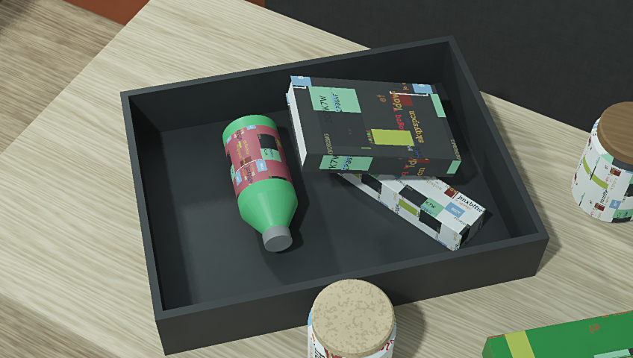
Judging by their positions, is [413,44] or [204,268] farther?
[413,44]

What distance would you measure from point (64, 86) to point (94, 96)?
0.950 m

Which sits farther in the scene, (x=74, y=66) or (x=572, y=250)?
(x=74, y=66)

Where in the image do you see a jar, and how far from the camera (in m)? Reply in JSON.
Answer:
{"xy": [351, 322], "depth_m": 0.808}

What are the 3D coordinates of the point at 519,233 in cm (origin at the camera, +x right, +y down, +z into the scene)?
(21.8, 5.9, 96.5)

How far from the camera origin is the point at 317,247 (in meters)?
0.985

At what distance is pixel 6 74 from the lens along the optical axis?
2039 millimetres

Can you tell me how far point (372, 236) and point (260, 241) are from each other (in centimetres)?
12.3

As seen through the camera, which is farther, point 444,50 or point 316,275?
point 444,50

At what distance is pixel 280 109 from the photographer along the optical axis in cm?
110.1

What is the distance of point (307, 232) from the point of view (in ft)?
3.269

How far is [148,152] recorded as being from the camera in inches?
41.83

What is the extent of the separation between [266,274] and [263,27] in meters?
0.382

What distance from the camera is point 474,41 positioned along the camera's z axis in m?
1.416

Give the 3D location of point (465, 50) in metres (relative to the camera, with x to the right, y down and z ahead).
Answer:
(0.239, -0.206, 1.440)

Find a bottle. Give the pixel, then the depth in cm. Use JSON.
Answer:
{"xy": [261, 178], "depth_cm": 96.1}

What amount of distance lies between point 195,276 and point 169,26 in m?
0.392

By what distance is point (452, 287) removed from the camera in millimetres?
943

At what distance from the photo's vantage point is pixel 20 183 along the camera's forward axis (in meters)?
1.037
